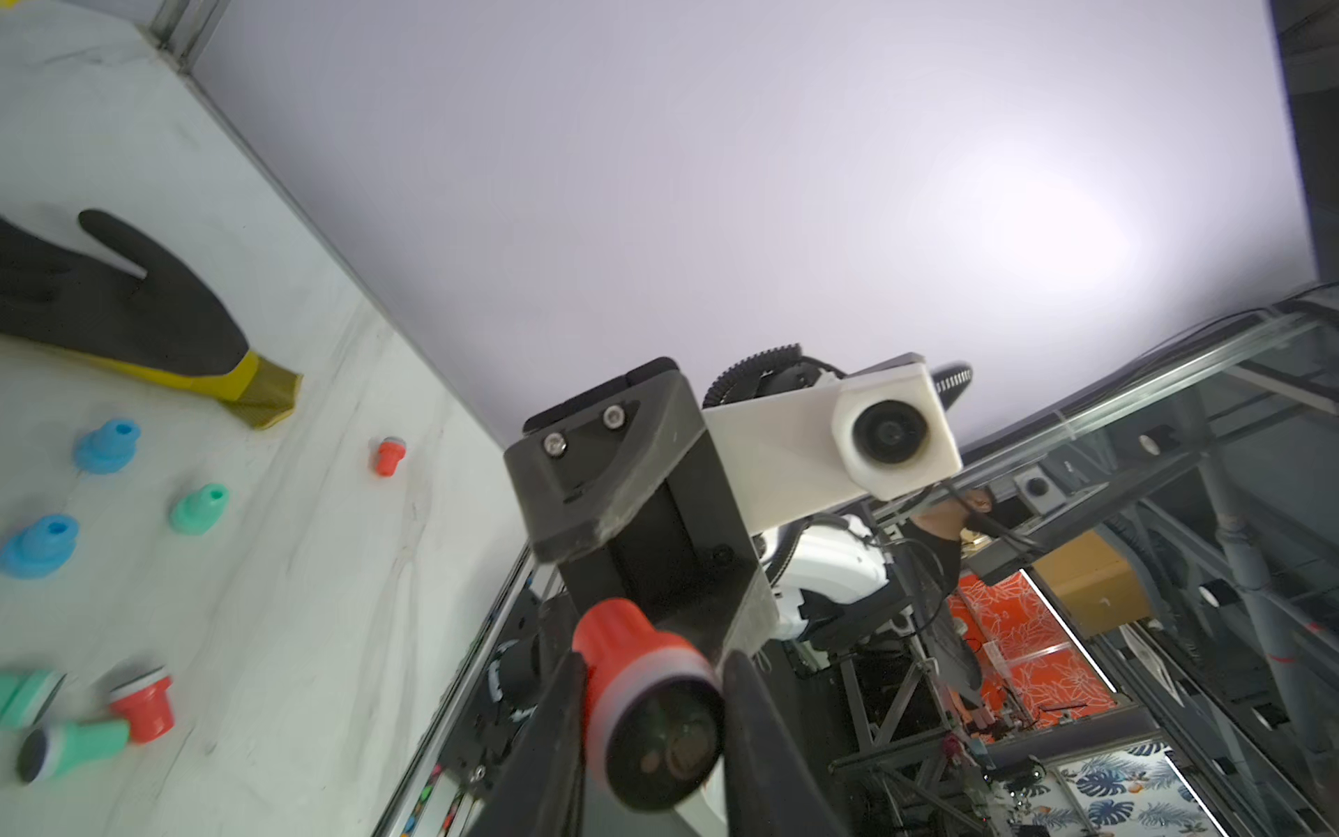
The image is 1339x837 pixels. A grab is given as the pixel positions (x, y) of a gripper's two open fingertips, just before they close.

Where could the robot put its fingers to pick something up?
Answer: [[160, 497], [224, 534]]

